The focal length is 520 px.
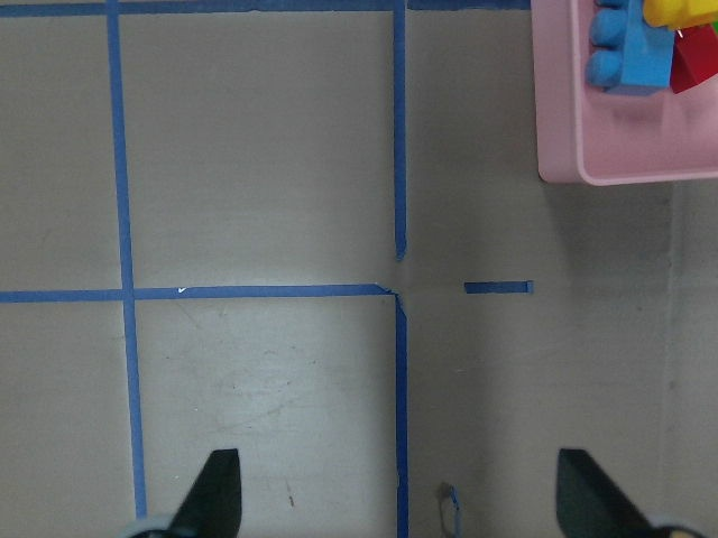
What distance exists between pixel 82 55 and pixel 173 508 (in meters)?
0.407

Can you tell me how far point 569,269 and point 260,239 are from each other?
0.892 feet

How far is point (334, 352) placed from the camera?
0.464 metres

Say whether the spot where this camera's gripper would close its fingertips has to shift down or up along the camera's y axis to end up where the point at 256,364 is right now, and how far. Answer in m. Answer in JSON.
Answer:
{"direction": "down", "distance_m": 0.026}

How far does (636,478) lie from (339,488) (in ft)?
0.895

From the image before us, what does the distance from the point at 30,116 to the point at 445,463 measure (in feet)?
1.556

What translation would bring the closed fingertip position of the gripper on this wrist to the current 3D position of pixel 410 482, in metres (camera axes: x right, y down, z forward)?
(0.032, 0.136, 0.315)

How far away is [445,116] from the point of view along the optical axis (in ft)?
1.460

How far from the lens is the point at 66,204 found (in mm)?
450

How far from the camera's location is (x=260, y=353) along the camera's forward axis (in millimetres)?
464

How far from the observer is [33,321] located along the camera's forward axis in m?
0.460

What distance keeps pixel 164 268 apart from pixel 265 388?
0.454 ft

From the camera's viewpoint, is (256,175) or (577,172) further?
(256,175)

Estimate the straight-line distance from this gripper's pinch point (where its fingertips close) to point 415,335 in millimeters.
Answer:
305

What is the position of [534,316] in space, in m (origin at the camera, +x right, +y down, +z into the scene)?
(0.153, 0.040, 0.462)

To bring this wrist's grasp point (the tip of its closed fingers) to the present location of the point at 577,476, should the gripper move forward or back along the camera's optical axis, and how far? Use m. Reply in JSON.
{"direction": "back", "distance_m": 0.028}

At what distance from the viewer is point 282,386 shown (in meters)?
0.466

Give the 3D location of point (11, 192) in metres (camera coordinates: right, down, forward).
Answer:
(-0.303, -0.068, 0.448)

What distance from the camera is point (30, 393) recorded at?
466 mm

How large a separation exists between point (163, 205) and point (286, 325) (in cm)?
14.9

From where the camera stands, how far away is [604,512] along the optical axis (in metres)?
0.117

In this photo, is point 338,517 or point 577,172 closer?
point 577,172

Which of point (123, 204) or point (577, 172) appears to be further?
point (123, 204)

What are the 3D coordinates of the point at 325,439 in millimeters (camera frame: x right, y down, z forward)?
(-33, 153, 471)

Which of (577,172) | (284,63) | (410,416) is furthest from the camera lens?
(410,416)

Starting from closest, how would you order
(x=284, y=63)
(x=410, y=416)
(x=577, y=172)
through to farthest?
(x=577, y=172) → (x=284, y=63) → (x=410, y=416)

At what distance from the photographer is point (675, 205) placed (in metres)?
0.453
